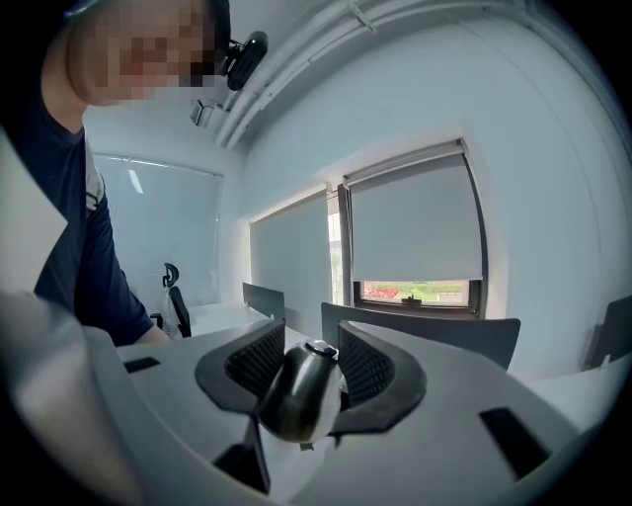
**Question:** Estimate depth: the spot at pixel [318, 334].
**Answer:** roughly 1030 millimetres

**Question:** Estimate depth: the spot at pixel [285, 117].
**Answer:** roughly 1234 millimetres

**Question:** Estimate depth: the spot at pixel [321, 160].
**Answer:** roughly 869 millimetres

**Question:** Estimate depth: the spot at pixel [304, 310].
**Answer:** roughly 1133 millimetres

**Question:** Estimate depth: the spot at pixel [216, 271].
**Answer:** roughly 1595 millimetres

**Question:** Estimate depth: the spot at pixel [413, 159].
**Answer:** roughly 652 millimetres

